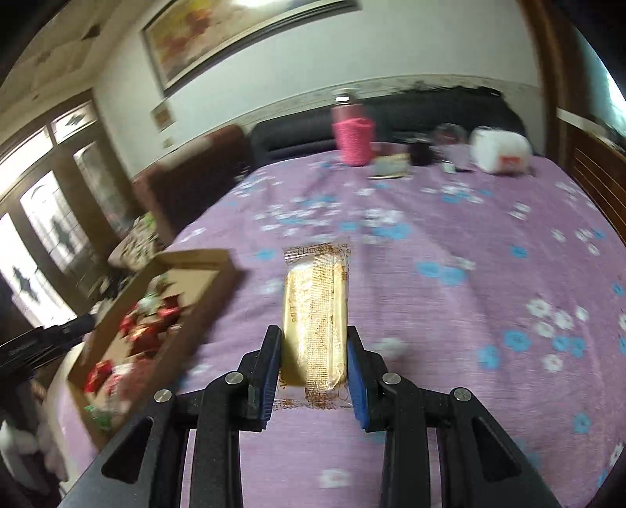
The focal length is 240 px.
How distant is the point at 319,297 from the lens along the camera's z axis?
12.1 cm

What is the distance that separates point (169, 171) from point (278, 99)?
950mm

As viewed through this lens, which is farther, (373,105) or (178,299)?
(373,105)

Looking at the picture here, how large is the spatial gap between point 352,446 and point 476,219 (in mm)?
308

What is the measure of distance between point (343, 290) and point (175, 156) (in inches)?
60.39

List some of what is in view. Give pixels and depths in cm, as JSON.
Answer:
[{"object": "box", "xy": [204, 256], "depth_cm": 33.5}]

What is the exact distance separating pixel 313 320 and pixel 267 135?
1.670 meters

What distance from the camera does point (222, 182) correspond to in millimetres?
1539

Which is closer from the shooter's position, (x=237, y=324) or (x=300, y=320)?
(x=300, y=320)

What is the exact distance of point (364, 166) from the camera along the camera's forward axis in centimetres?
49.8

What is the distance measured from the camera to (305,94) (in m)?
1.365

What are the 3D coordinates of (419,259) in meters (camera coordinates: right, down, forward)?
(0.122, -0.012, 0.246)

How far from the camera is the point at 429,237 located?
0.258m

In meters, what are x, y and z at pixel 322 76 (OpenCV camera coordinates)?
(0.093, -1.309, 1.236)

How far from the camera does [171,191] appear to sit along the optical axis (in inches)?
47.16

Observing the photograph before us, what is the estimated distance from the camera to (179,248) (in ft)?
1.442

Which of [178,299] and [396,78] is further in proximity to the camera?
[396,78]

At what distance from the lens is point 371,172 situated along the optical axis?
0.458 m
